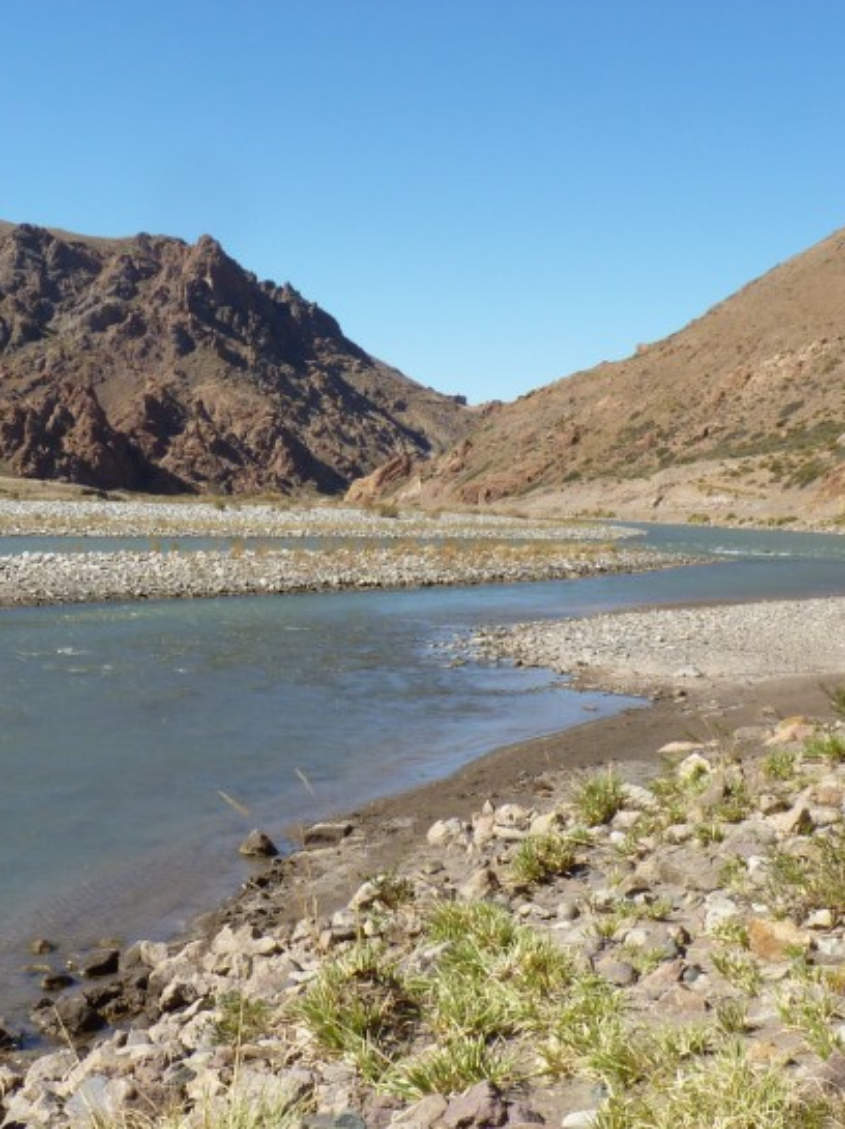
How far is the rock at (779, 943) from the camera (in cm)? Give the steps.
Opposite edges: (747, 937), (812, 945)
Actual size ≈ 28.5 cm
Size in pixels = √((812 - 747)² + (945 - 937)²) = 65 px
Focal length ≈ 1090 px
Depth = focal length × actual size / size in pixels = 1090 × 28.5 / 65 = 477.9 cm
